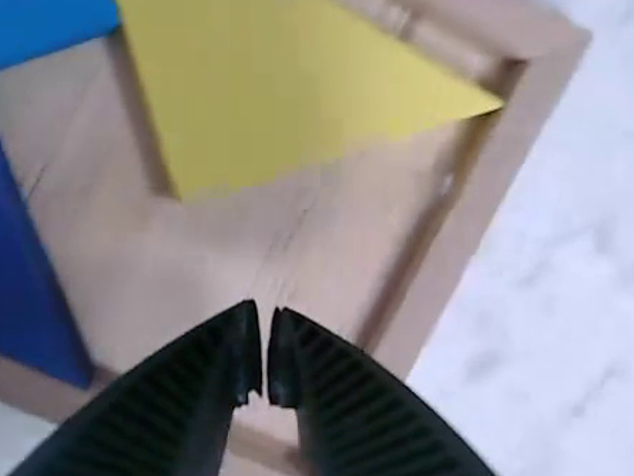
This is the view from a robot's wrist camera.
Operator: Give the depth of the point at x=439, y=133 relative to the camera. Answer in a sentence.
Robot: The camera is 143 mm from the point at x=439, y=133.
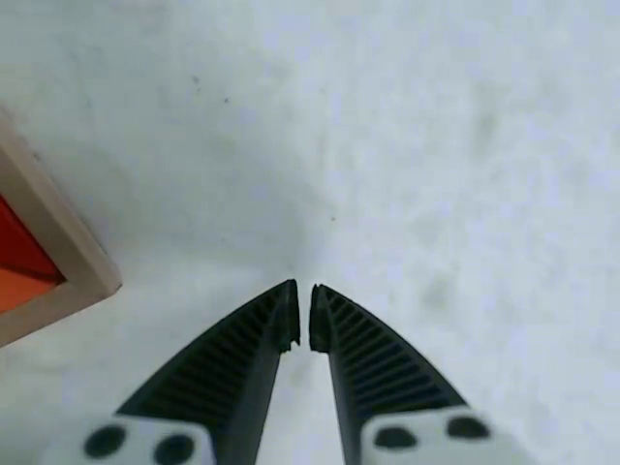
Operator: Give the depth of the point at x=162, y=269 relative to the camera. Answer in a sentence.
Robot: The camera is 134 mm from the point at x=162, y=269.
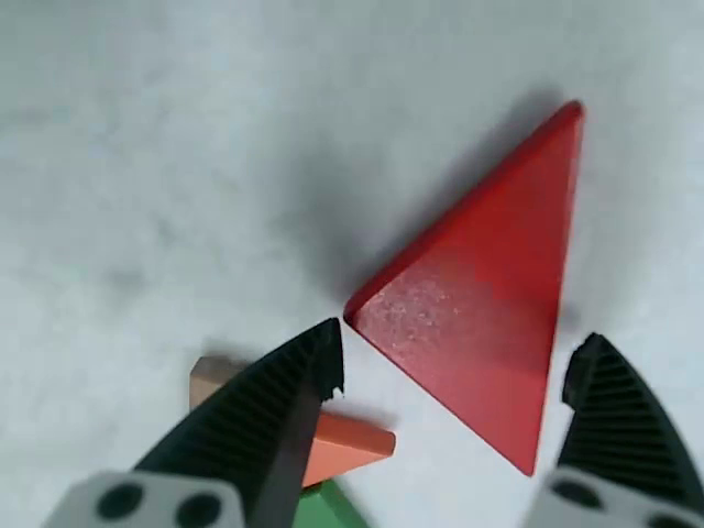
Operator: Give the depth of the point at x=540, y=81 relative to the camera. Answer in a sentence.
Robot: The camera is 101 mm from the point at x=540, y=81.
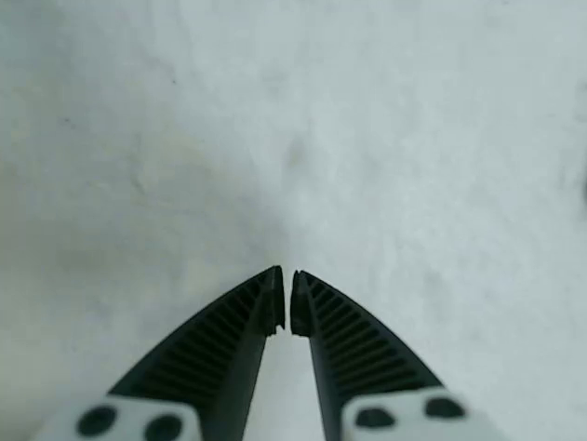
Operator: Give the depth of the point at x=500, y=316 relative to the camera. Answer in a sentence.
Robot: The camera is 135 mm from the point at x=500, y=316.
